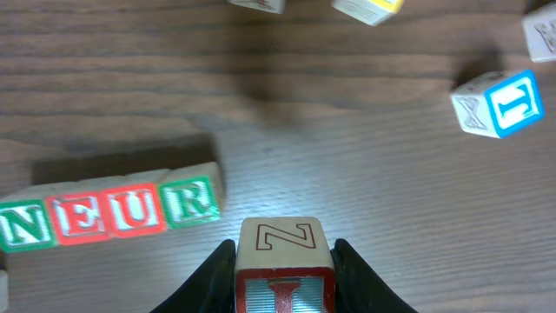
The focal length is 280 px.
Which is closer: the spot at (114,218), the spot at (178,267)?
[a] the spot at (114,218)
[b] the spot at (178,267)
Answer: a
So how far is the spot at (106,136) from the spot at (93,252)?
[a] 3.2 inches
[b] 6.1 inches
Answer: a
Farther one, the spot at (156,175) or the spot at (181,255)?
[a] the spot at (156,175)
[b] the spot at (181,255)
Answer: b
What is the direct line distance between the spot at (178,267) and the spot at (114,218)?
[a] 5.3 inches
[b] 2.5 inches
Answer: b
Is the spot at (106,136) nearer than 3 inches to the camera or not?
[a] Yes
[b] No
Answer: b
